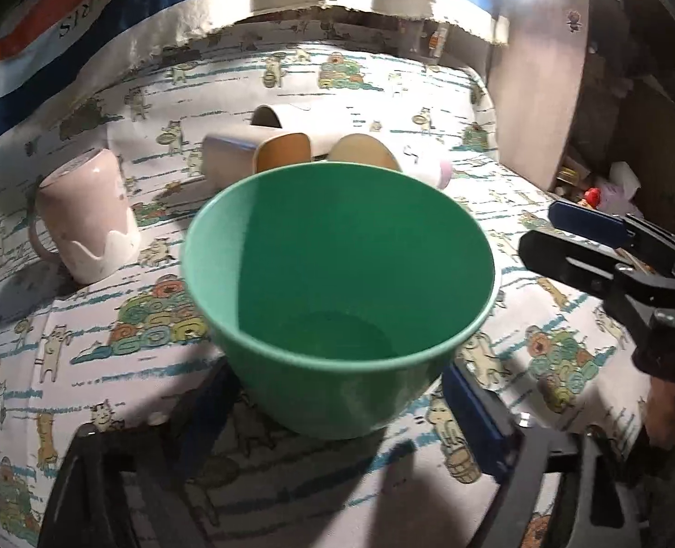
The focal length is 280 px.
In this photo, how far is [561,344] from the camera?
0.509 feet

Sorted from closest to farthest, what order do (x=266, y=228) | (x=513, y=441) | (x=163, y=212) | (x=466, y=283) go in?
(x=513, y=441)
(x=466, y=283)
(x=266, y=228)
(x=163, y=212)

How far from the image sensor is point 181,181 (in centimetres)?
30.2

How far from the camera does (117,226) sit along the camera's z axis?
0.174 meters

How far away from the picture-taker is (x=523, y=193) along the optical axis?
13.75 inches

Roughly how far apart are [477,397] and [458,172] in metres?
0.365

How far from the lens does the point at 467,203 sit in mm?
295

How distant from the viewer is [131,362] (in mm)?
129

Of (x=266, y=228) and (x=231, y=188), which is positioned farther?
(x=266, y=228)

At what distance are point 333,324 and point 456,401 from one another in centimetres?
7.7

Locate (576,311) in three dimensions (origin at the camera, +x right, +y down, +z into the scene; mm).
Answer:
(207, 30, 179)

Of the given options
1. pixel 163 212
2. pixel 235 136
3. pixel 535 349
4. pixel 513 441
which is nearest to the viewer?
pixel 513 441

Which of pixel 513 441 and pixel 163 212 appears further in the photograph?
pixel 163 212

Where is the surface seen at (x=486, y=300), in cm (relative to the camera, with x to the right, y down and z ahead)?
(3.8, 0.6, 6.5)

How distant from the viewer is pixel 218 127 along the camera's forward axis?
1.080ft

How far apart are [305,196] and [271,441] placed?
110 millimetres

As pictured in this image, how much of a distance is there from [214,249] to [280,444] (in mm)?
91

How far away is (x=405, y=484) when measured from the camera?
9.9 centimetres

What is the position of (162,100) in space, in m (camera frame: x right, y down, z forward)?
(-0.235, -0.236, 0.274)

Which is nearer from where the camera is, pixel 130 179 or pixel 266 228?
pixel 266 228

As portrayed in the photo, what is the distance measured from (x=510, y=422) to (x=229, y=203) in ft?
0.381

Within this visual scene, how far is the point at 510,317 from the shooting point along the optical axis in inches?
6.75
